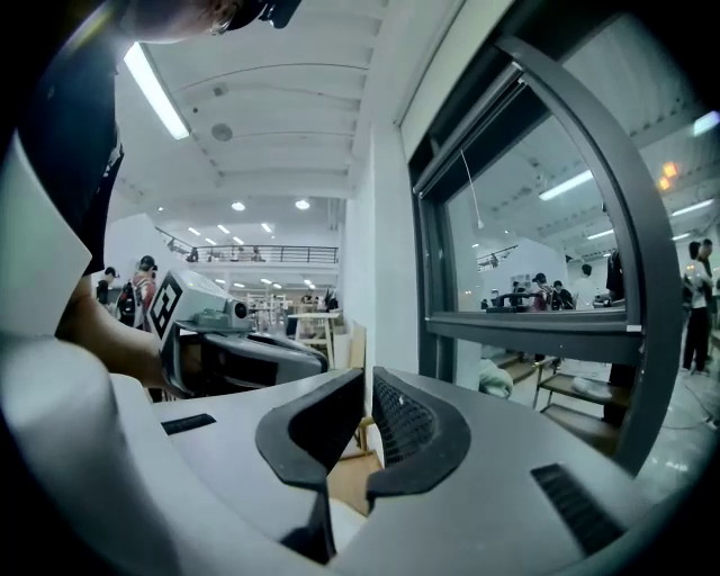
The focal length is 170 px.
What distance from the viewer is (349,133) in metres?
1.414

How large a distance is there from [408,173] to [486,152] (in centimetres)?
55.2

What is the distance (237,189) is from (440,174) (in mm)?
2441

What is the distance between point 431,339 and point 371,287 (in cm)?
43.7

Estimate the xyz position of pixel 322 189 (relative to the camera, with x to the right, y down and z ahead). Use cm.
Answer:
(-58.7, -128.9, 200.9)

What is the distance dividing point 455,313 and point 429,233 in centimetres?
47.3

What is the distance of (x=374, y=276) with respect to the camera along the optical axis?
2.900 ft

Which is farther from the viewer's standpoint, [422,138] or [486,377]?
[486,377]

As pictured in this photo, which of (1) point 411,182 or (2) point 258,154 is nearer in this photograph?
(1) point 411,182

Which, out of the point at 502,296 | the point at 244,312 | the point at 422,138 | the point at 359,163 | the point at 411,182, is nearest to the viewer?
the point at 244,312

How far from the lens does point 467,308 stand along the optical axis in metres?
0.825

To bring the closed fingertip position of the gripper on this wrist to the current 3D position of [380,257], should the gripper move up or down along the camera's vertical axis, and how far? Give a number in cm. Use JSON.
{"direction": "up", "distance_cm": 21.8}

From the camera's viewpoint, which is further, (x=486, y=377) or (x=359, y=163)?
(x=359, y=163)

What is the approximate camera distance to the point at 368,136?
1235 mm

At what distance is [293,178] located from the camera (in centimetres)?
191.1

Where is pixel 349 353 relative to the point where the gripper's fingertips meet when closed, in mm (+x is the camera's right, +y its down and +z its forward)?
(-201, 711, 1794)

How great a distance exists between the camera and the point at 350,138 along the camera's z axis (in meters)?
1.492

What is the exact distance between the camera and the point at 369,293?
0.957 m

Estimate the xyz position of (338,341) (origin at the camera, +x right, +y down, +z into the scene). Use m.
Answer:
(-0.347, 0.635, 1.959)

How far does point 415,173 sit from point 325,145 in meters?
1.286

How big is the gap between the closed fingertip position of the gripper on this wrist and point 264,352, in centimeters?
6.7

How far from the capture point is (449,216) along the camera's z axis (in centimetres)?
94.5

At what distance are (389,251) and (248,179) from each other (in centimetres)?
228.7

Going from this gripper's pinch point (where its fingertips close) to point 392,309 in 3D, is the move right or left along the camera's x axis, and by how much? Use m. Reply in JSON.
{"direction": "right", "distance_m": 0.136}

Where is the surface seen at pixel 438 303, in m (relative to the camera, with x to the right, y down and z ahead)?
(0.382, 0.081, 0.879)

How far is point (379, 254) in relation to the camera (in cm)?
89.7

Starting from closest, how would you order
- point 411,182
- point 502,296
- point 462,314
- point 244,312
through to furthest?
1. point 244,312
2. point 502,296
3. point 462,314
4. point 411,182
